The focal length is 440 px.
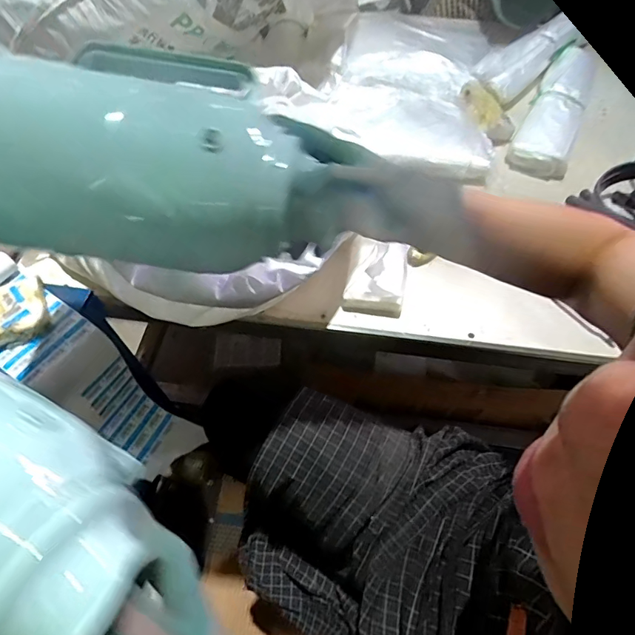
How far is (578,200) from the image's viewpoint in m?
0.708

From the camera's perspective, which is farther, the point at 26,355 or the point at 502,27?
the point at 502,27

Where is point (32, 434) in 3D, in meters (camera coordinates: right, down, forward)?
(-0.173, 0.071, 0.268)

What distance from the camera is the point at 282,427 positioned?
1.766 feet

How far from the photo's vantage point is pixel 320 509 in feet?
1.785

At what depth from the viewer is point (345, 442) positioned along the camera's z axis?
544 millimetres

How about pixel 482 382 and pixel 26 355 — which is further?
pixel 482 382

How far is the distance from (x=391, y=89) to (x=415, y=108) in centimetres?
6.7

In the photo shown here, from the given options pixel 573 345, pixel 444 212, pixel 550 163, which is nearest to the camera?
pixel 444 212

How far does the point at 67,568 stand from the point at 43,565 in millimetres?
12

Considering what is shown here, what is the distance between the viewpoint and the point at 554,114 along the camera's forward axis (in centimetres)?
87.1

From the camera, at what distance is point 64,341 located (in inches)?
23.01

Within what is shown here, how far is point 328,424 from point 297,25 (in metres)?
0.903

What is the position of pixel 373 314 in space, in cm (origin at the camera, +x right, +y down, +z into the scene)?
(8.6, -0.4, 67.8)

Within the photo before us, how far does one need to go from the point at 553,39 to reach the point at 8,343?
4.013 feet

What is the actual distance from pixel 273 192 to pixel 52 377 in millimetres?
410

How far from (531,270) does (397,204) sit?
0.558ft

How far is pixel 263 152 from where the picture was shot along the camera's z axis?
351mm

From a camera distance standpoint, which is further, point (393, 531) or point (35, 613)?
point (393, 531)

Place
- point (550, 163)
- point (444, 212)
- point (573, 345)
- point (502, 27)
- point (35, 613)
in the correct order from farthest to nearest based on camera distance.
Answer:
point (502, 27) > point (550, 163) > point (573, 345) > point (444, 212) > point (35, 613)

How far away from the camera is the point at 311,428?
21.45 inches

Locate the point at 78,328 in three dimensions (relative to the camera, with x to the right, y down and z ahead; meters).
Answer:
(-0.319, 0.015, 0.593)

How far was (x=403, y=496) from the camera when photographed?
52.6 cm
